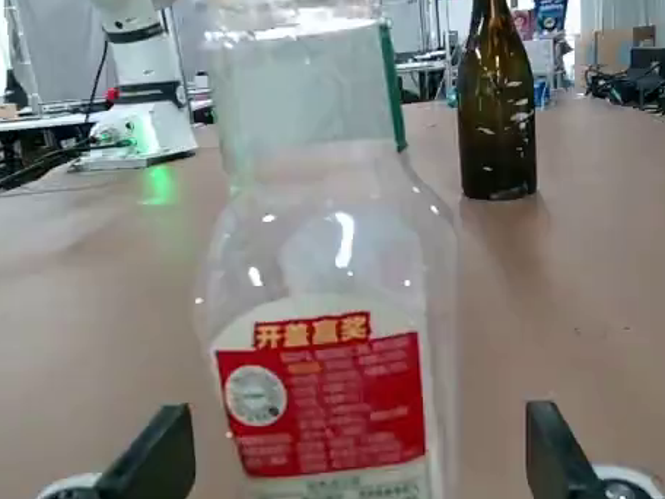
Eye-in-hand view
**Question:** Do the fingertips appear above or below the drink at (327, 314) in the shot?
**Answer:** Below.

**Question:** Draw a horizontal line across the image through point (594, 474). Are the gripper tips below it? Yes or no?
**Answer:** No.

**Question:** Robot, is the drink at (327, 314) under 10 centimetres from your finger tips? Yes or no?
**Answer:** Yes.

